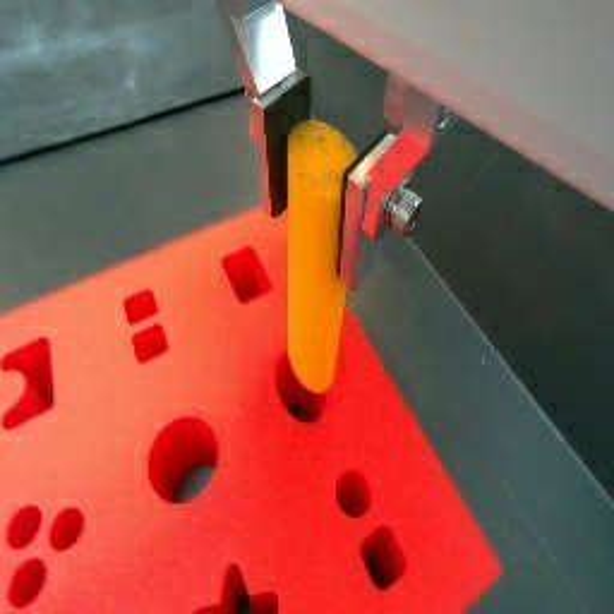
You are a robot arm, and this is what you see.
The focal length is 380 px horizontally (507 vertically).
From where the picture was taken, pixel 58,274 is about 32cm away.
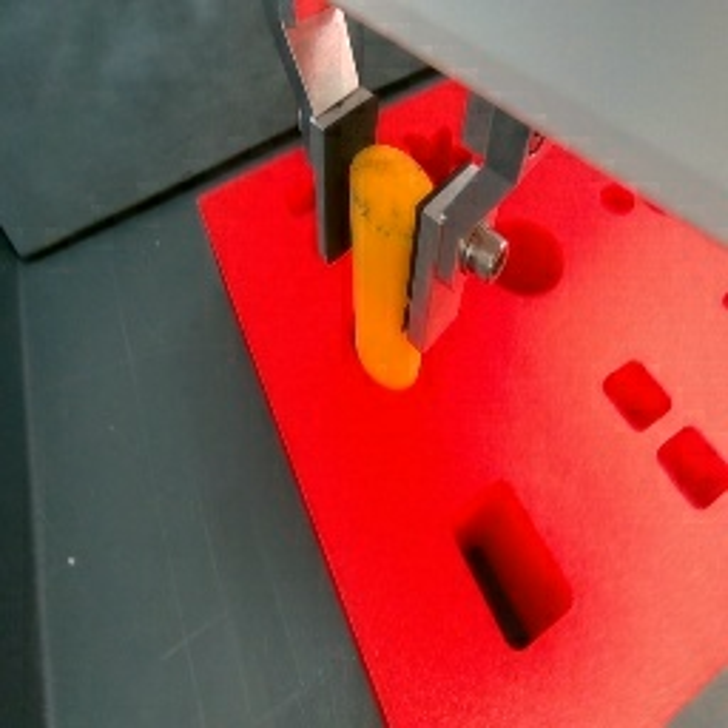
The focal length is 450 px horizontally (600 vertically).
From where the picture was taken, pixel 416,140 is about 24cm away.
